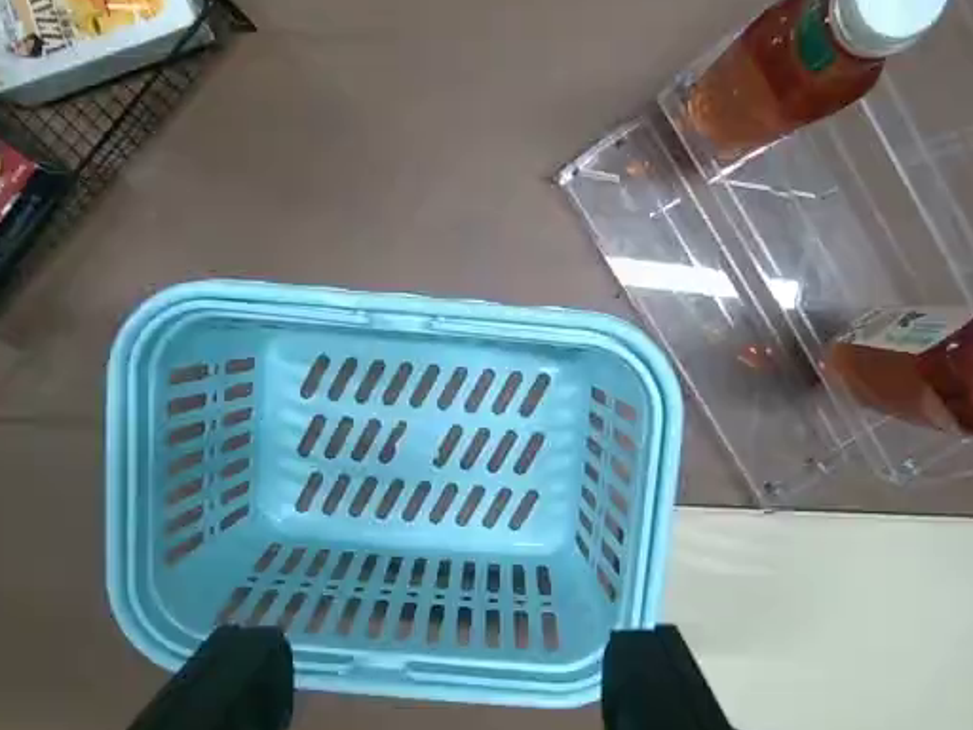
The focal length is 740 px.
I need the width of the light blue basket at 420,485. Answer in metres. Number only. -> 0.318
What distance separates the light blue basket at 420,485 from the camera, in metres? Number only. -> 0.596
